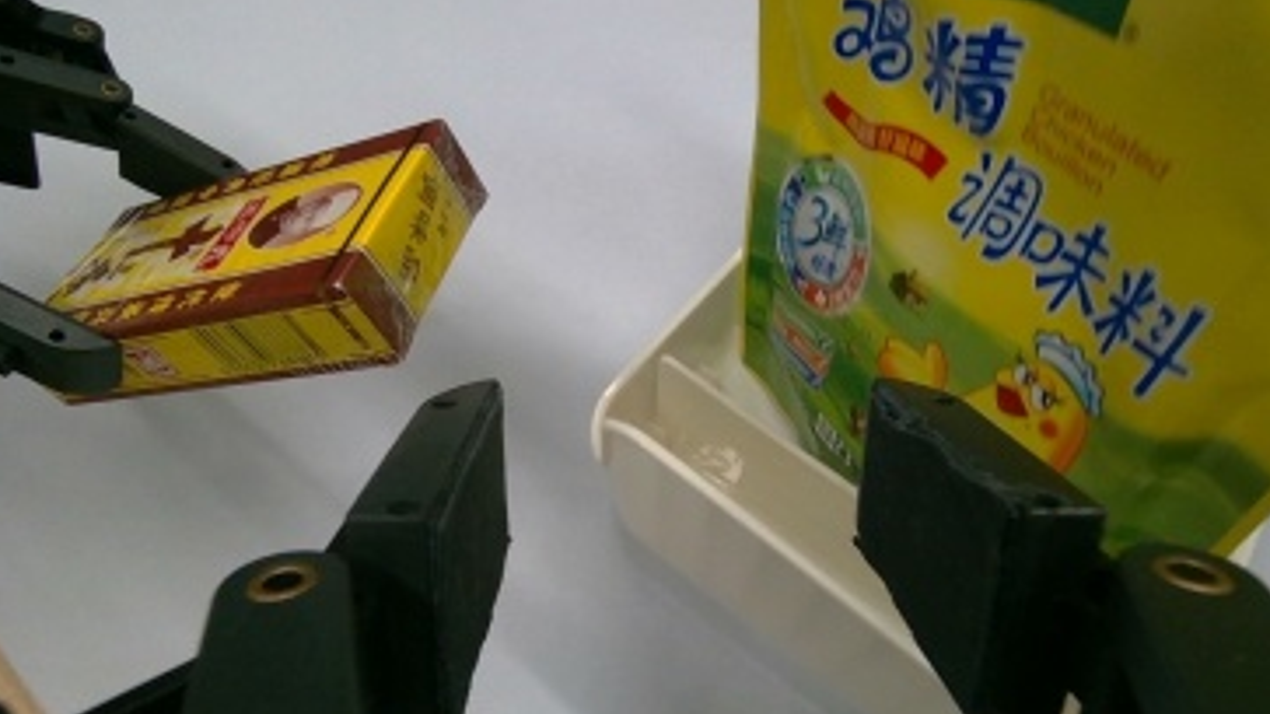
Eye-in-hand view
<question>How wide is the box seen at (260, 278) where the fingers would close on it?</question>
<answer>about 4in</answer>
